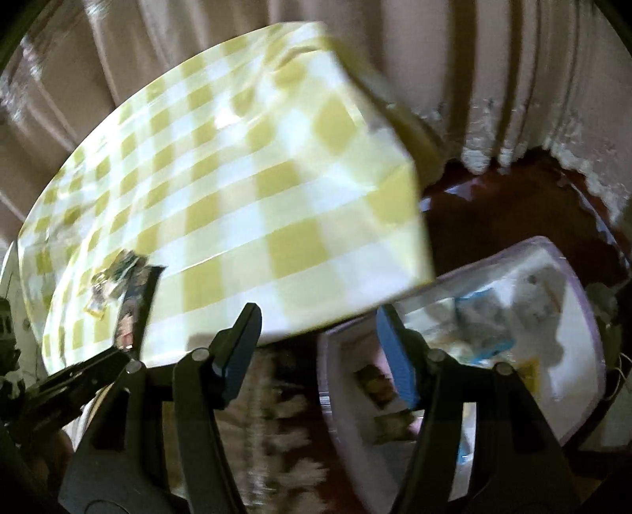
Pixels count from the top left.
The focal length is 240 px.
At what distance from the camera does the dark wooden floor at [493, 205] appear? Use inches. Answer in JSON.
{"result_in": 37.3}
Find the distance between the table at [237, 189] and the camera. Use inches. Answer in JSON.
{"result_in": 12.1}
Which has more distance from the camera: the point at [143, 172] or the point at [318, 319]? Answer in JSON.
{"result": "point at [143, 172]"}
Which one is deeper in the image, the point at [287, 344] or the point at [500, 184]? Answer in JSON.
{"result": "point at [500, 184]"}
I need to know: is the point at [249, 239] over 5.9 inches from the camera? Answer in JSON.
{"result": true}
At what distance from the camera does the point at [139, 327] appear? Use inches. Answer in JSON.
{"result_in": 8.8}
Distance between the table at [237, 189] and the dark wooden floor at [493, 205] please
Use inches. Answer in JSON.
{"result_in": 45.5}
